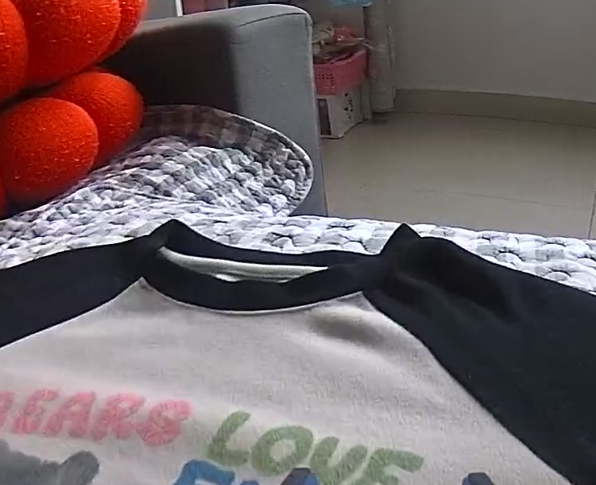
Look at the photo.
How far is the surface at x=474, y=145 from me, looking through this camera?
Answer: ~180.7 cm.
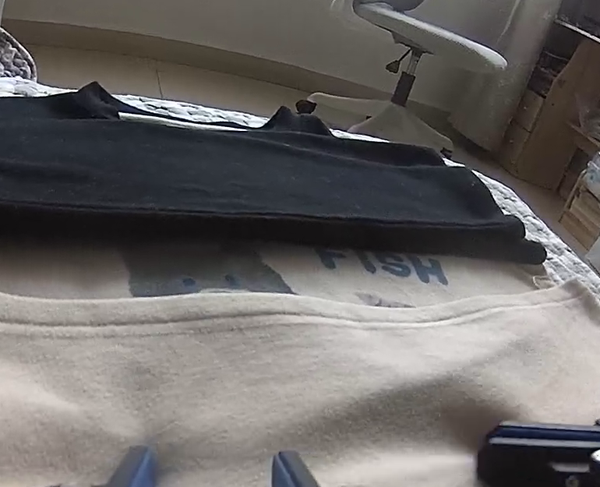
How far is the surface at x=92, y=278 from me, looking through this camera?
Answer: ~22.2 cm.
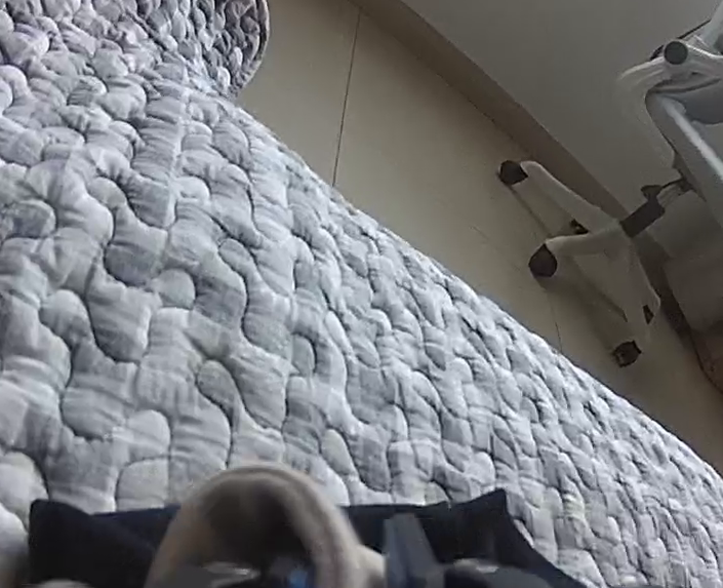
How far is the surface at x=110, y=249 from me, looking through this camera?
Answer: ~21.1 cm.
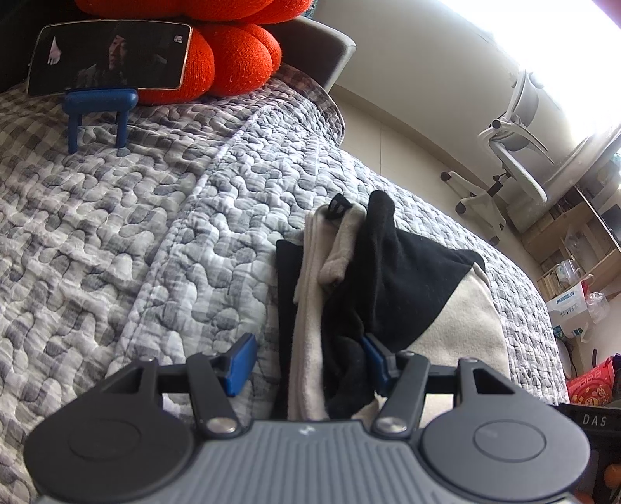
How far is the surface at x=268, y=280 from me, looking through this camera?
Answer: ~19.5 cm.
